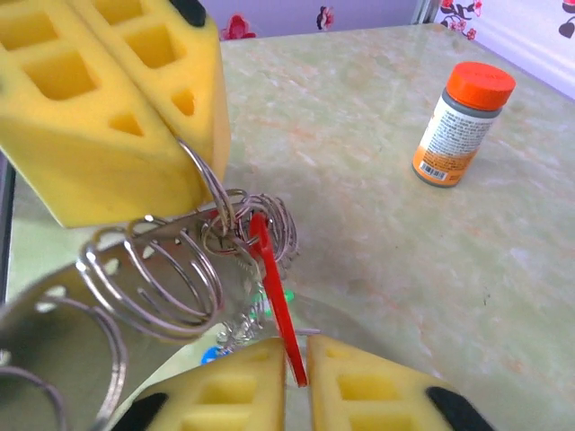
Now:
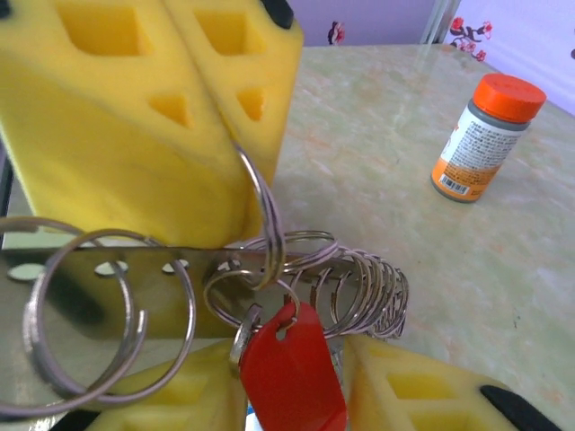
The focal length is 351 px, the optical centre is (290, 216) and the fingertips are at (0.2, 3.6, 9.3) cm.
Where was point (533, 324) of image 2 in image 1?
[502, 302]
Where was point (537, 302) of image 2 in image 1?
[508, 280]
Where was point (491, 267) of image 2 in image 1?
[466, 249]
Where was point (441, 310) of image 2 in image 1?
[415, 291]
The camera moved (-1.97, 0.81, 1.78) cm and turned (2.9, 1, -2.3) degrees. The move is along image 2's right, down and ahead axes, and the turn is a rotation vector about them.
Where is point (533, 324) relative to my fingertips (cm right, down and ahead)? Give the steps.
Match in image 1: (502, 302)
Lens distortion: small
Without the rotation = (502, 302) rotated by (-2.9, -1, 2.3) degrees = (493, 328)
Parallax in x = 493 − 533 = -40 px
Pixels from centre = 493 − 290 = 203 px
Depth = (focal length × move right − pixels from centre × move ahead) ÷ parallax = (351 × (-1.97) − 203 × 1.78) ÷ (-40) = (-691.47 − 361.34) ÷ (-40) = -1052.81 ÷ (-40) = 26.3 cm
Right of the camera ≈ 18.5 cm
Down from the camera ≈ 8.2 cm
From the fingertips = (right, down, depth) − fingertips = (18.5, 8.2, 26.3) − (0.2, 3.6, 9.3) = (18.3, 4.6, 17.0) cm
If I closed now, would that point be between the fingertips? no
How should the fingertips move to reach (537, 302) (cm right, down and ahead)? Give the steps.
Match in image 1: (508, 280)
Lens distortion: small
Without the rotation = (508, 280) rotated by (-2.9, -1, 2.3) degrees = (499, 306)
Parallax in x = 499 − 537 = -38 px
Pixels from centre = 499 − 290 = 209 px
Depth = (focal length × move right − pixels from centre × move ahead) ÷ parallax = (351 × (-1.97) − 209 × 1.78) ÷ (-38) = (-691.47 − 372.02) ÷ (-38) = -1063.49 ÷ (-38) = 28.0 cm
Right of the camera ≈ 20.1 cm
Down from the camera ≈ 6.9 cm
From the fingertips = (right, down, depth) − fingertips = (20.1, 6.9, 28.0) − (0.2, 3.6, 9.3) = (19.9, 3.3, 18.7) cm
If I closed now, would that point be between the fingertips? no
